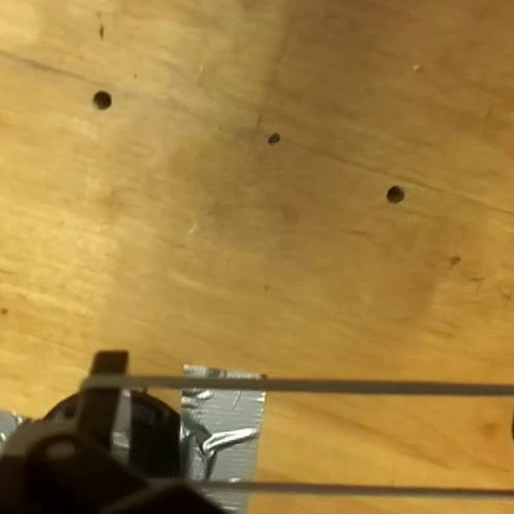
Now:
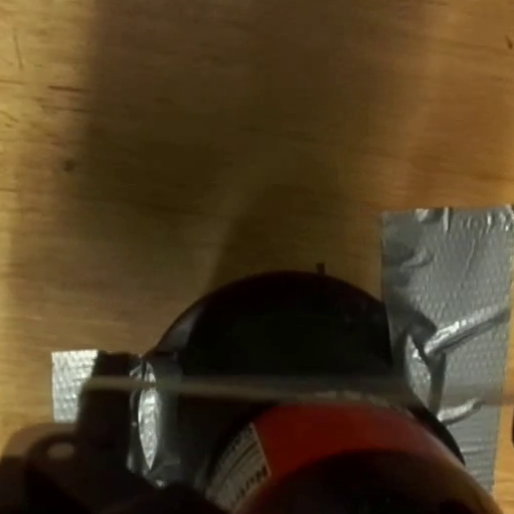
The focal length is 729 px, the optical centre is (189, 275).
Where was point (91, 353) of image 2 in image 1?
[8, 413]
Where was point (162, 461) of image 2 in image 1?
hidden
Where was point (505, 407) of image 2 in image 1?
[251, 487]
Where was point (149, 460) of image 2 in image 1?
hidden
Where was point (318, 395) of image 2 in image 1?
hidden
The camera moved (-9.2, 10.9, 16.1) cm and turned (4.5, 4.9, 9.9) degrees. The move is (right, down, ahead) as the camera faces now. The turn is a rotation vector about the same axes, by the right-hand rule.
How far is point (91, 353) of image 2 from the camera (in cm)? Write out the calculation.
Match in image 1: (8, 413)
Lens distortion: small
Corrected for the turn = (8, 413) rotated by (-4.5, -4.9, -9.9) degrees = (-31, 513)
Parallax in y = 513 − 353 = 160 px
Pixels from centre = 513 − 275 = 238 px
Depth = (focal length × move down − pixels from centre × move ahead) ÷ parallax = (729 × 10.9 − 238 × 16.1) ÷ 160 = (7946.1 − 3831.8) ÷ 160 = 4114.3 ÷ 160 = 25.7 cm
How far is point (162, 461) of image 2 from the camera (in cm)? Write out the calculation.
Match in image 1: hidden, so can't triangulate
Depth ≈ 25.7 cm
